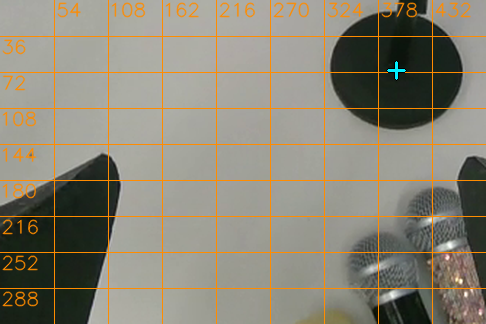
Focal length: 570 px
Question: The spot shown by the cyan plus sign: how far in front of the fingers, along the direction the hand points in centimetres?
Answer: 25.0

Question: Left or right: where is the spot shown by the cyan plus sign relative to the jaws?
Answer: right

